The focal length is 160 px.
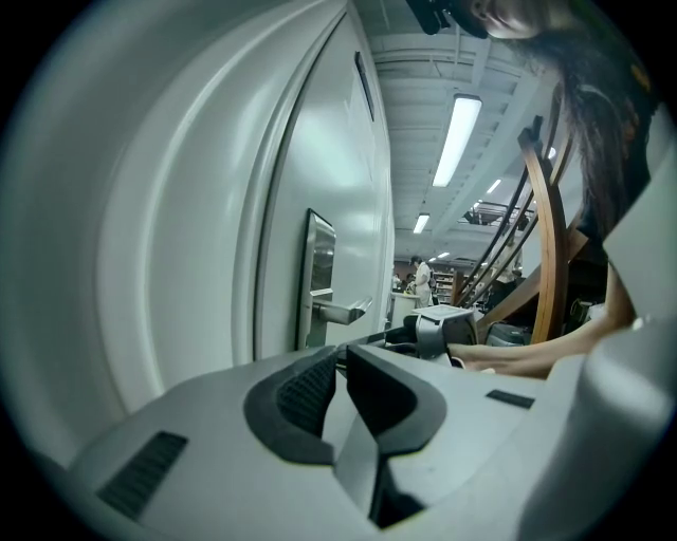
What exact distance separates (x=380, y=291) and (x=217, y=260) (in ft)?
3.229

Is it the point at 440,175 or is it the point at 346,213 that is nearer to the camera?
the point at 346,213

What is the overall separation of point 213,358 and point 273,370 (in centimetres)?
5.1

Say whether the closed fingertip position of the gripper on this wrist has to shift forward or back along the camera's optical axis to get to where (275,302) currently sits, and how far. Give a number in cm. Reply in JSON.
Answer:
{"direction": "forward", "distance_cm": 3.9}

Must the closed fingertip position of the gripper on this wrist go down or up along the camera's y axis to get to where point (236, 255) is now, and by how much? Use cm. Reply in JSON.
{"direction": "up", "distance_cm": 6.3}

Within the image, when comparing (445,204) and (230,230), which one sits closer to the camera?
(230,230)

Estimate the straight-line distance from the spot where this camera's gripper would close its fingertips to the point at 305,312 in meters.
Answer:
0.091

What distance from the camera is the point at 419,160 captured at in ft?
5.376

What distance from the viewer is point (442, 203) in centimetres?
255.7

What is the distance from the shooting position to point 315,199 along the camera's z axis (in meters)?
0.202

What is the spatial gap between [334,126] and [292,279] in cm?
27.0

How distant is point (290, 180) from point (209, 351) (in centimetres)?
16.5

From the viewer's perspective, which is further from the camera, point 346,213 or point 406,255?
point 406,255

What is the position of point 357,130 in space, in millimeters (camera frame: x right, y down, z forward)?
(44, -364, 341)

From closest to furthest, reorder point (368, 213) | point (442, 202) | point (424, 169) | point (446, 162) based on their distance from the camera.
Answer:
point (368, 213) → point (446, 162) → point (424, 169) → point (442, 202)

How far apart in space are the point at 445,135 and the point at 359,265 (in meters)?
1.420

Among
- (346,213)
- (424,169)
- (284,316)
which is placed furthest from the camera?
(424,169)

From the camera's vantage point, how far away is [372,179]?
567 mm

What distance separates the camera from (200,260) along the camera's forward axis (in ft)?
0.241

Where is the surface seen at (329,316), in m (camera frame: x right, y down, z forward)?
(-0.014, 0.061, 0.198)

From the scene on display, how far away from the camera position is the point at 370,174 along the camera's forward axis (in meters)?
0.530

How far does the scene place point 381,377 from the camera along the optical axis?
0.071 m

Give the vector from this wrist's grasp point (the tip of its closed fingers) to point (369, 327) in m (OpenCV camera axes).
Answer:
(0.154, 0.271, 0.735)

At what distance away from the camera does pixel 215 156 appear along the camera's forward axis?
0.069 metres

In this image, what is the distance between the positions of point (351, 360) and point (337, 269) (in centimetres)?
21.9

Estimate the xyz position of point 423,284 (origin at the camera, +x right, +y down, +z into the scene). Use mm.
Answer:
(1602, 314, 2860)

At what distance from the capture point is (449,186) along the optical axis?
2018mm
